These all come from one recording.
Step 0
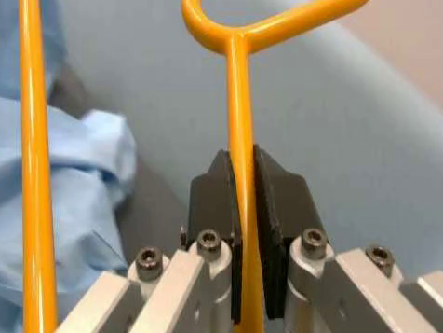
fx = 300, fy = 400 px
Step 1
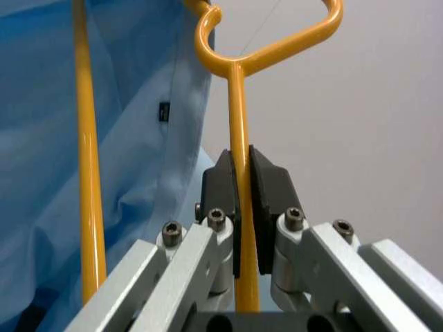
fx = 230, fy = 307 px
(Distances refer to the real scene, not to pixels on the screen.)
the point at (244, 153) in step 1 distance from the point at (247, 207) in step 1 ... 24 millimeters
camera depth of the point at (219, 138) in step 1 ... 609 millimeters
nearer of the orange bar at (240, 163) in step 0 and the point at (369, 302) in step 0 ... The point at (369, 302) in step 0
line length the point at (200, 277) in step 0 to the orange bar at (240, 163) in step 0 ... 55 millimeters
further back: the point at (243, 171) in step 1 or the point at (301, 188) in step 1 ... The point at (301, 188) in step 1
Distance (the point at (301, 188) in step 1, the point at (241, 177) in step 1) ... 477 millimeters
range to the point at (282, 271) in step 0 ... 93 millimeters
